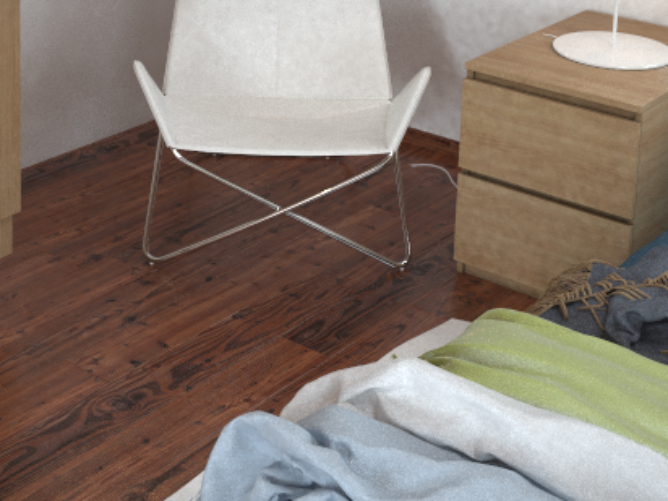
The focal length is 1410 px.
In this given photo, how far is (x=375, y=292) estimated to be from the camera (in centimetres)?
337

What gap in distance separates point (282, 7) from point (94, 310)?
3.19 feet

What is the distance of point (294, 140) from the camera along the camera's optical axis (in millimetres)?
3351

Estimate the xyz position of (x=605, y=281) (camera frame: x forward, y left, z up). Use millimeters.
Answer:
(2683, -485, -47)

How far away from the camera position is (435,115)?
414 cm

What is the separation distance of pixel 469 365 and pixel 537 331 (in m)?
0.20

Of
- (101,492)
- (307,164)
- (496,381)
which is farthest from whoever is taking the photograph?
(307,164)

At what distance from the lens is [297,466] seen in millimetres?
2084

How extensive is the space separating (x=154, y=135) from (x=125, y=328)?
1.13 meters

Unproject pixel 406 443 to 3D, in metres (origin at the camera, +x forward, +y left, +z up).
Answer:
(2.16, -0.10, -0.26)

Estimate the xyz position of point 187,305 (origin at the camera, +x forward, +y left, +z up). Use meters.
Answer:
(3.27, 0.33, -0.12)

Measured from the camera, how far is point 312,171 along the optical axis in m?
3.99

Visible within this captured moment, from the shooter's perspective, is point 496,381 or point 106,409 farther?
point 106,409

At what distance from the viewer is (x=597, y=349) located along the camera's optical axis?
2.40 meters

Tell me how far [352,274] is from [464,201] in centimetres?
31

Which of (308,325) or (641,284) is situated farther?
(308,325)

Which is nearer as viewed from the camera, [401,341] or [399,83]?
[401,341]

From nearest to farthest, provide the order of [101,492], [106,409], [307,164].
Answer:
[101,492]
[106,409]
[307,164]

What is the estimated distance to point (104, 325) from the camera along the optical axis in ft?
10.4

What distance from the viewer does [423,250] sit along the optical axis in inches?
141

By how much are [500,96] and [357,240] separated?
0.58 m

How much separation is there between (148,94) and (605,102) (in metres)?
1.01

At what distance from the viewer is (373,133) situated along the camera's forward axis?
337 centimetres
